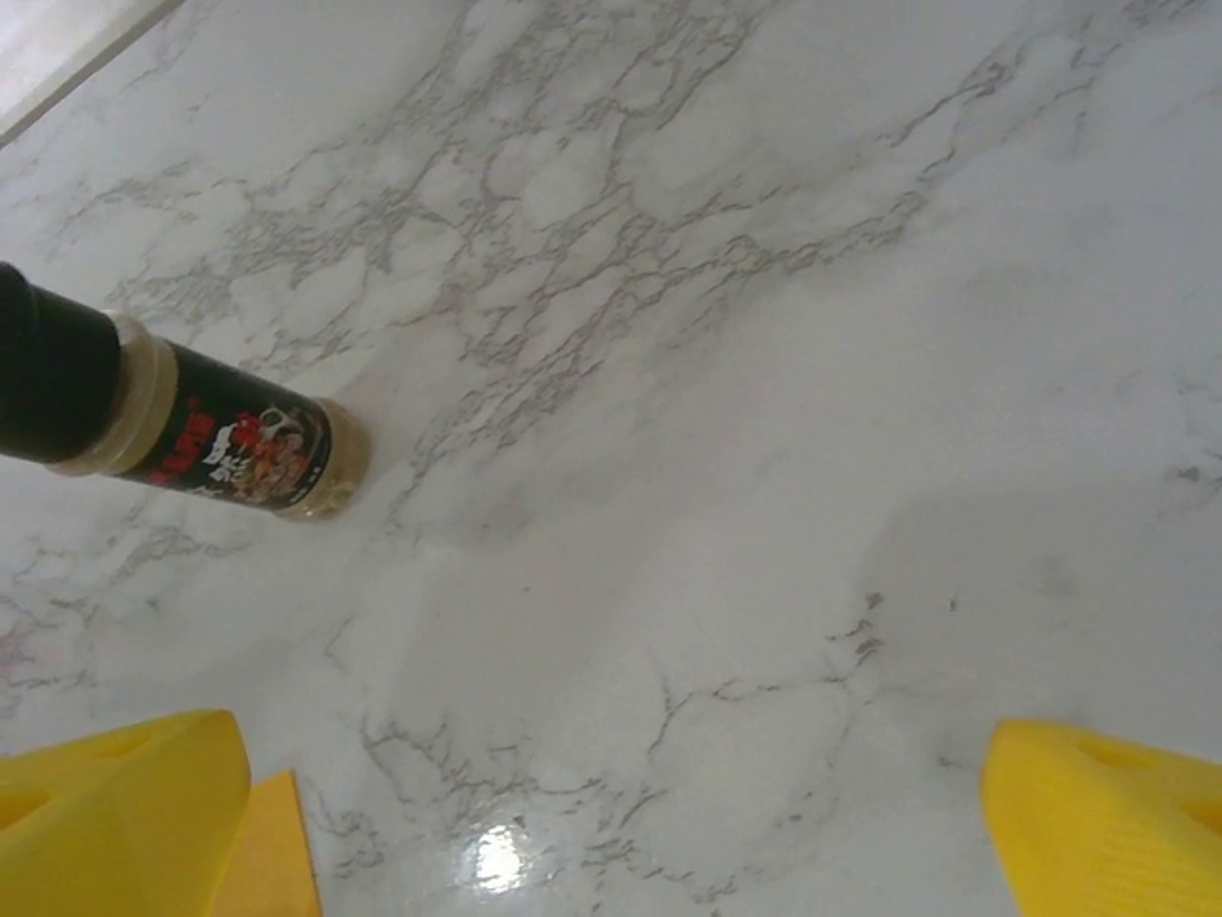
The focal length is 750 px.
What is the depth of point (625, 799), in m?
0.182
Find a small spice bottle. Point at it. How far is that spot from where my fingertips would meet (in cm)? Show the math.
Where the fingertips would meet: pixel (615, 754), depth ≈ 9.3 cm
Small spice bottle: pixel (100, 396), depth ≈ 16.3 cm
Ahead = object depth - fingertip depth = 16.3 - 9.3 = 7.0 cm
Right of the fingertips ≈ -11.2 cm
Down from the fingertips ≈ -5.1 cm
Total distance = √(ahead² + right² + down²) = √(7.0² + (-11.2)² + (-5.1)²) = 14.2 cm
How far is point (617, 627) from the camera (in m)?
0.192
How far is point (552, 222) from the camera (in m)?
0.228
